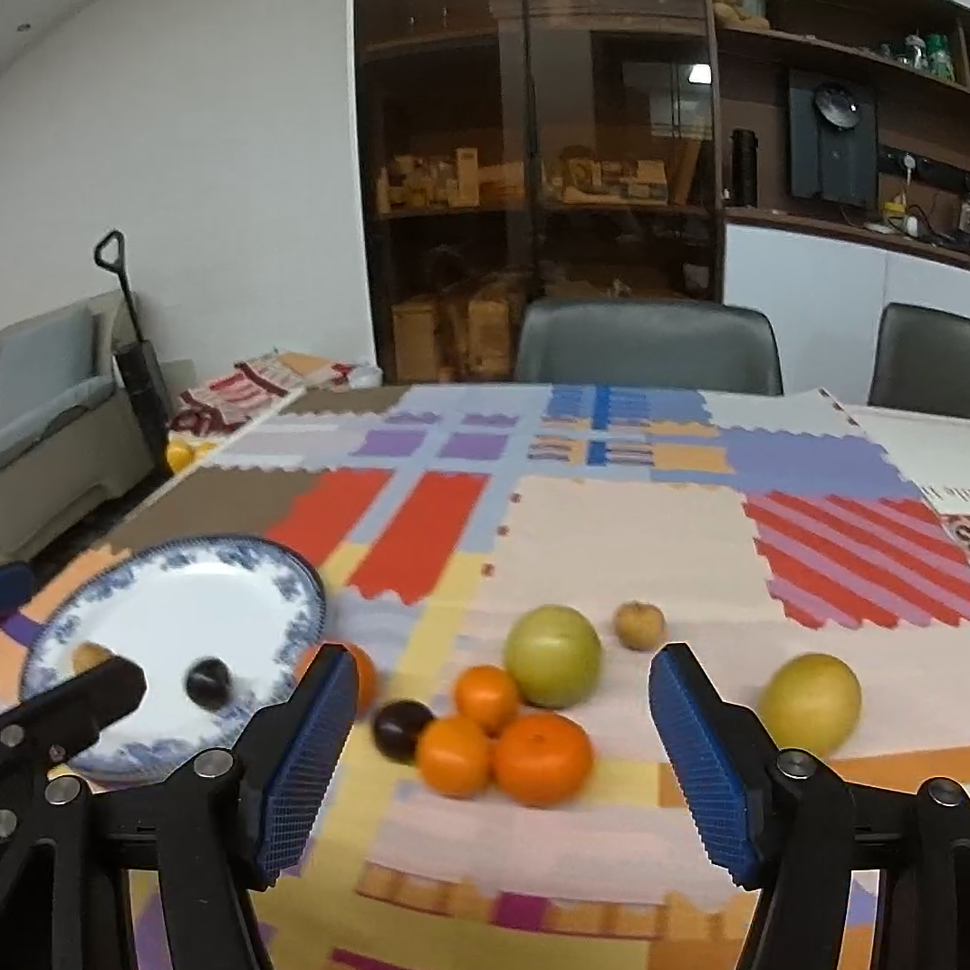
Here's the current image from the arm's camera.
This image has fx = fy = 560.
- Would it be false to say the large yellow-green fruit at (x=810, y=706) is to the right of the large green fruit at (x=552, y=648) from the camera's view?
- no
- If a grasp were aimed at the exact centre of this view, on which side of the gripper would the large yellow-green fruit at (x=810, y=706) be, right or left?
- right
